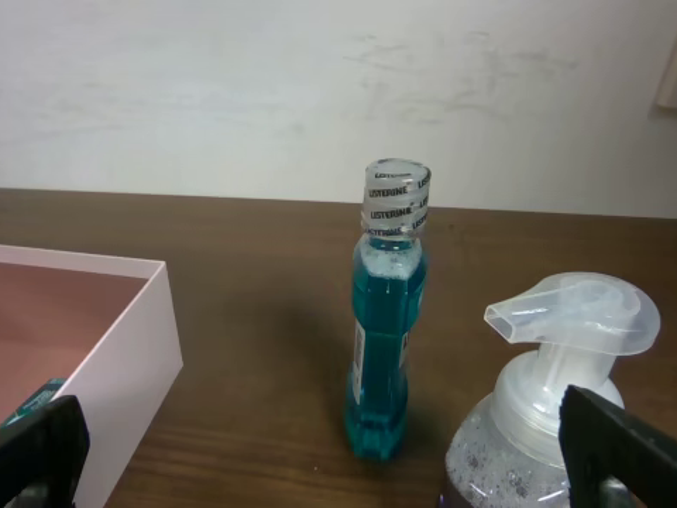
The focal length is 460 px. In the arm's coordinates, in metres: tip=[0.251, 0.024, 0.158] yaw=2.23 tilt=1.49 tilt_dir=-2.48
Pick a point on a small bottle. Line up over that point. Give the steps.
Small bottle: pixel (583, 312)
Where the gripper would land: below the picture
Gap right in the picture: about 0.085 m
Gap up in the picture: about 0.046 m
Picture right, in the arm's axes = (cos(yaw), sin(yaw)) = (cos(2.23), sin(2.23)) = (-0.612, 0.790)
Picture up, in the arm's axes = (-sin(yaw), cos(yaw)) = (-0.790, -0.612)
Move = gap right * picture right + gap up * picture up = 0.085 * (-0.612, 0.790) + 0.046 * (-0.790, -0.612) = (-0.088, 0.039) m
Goal = tip + move = (0.251, 0.024) + (-0.088, 0.039) = (0.163, 0.063) m
Distance to move = sqrt((-0.088)^2 + 0.039^2) = 0.096 m
Lined up already (within 0.02 m)? 0.096 >= 0.02, so no
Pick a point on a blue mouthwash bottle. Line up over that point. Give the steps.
Blue mouthwash bottle: pixel (388, 254)
Where the gripper would land: below the picture
Gap right in the picture: about 0.039 m
Gap up in the picture: about 0.123 m
Picture right, in the arm's axes = (cos(yaw), sin(yaw)) = (cos(2.23), sin(2.23)) = (-0.612, 0.790)
Picture up, in the arm's axes = (-sin(yaw), cos(yaw)) = (-0.790, -0.612)
Move = gap right * picture right + gap up * picture up = 0.039 * (-0.612, 0.790) + 0.123 * (-0.790, -0.612) = (-0.121, -0.044) m
Goal = tip + move = (0.251, 0.024) + (-0.121, -0.044) = (0.130, -0.020) m
Distance to move = sqrt((-0.121)^2 + (-0.044)^2) = 0.129 m
Lined up already (within 0.02 m)? 0.129 >= 0.02, so no
